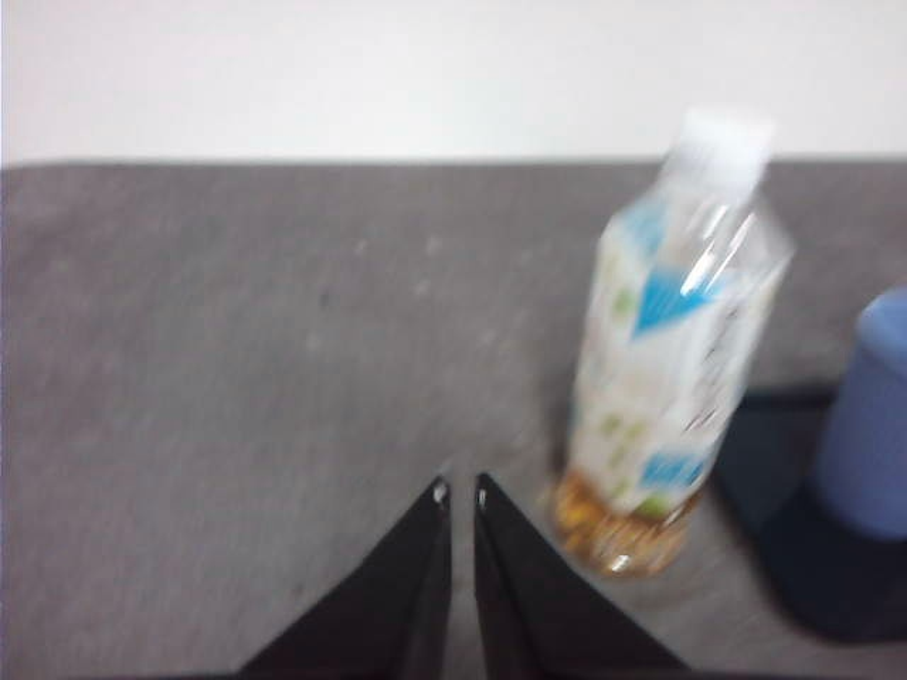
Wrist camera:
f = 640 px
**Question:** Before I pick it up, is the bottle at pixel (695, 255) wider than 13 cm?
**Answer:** No

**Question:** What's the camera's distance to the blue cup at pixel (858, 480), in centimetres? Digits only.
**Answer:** 32.1

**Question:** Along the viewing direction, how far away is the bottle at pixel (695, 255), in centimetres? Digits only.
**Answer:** 21.1

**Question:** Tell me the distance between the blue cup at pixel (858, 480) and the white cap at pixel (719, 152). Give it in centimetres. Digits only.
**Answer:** 21.1

